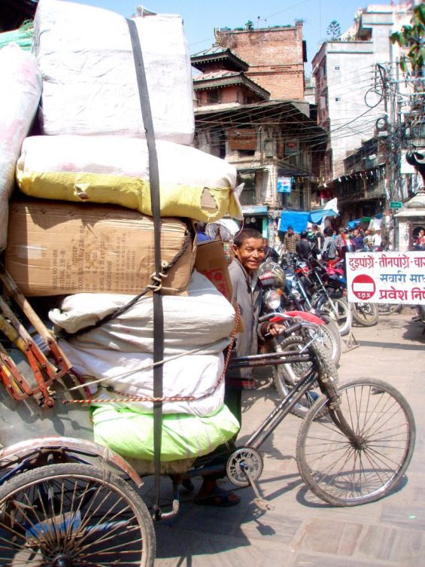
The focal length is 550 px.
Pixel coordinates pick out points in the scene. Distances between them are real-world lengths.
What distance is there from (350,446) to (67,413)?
186cm

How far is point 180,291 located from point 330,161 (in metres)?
50.7

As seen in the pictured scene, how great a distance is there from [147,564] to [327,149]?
165ft

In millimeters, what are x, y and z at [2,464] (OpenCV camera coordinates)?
(-884, 760, 2305)

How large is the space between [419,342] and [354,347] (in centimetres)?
101

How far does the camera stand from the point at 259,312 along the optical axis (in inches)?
163

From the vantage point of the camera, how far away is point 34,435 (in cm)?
229

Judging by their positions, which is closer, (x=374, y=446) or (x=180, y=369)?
(x=180, y=369)

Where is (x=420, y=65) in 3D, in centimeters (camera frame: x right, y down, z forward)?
(125, -131, 329)

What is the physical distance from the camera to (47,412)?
91.0 inches

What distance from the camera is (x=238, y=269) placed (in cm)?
364

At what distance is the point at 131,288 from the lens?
2.35m

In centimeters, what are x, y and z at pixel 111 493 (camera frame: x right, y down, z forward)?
(-46, 97, 252)

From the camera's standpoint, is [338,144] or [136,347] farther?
[338,144]

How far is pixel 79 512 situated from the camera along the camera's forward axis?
7.79 ft

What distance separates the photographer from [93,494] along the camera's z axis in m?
2.49

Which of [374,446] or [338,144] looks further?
[338,144]

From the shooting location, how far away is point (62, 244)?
7.50ft

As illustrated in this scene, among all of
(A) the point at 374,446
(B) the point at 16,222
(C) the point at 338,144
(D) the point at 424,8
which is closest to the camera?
(B) the point at 16,222

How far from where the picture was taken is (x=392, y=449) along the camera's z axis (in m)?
3.60

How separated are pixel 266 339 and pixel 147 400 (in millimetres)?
1521

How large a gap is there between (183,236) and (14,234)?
0.71 meters

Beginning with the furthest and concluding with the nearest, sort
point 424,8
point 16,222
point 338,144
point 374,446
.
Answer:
point 338,144 → point 374,446 → point 424,8 → point 16,222
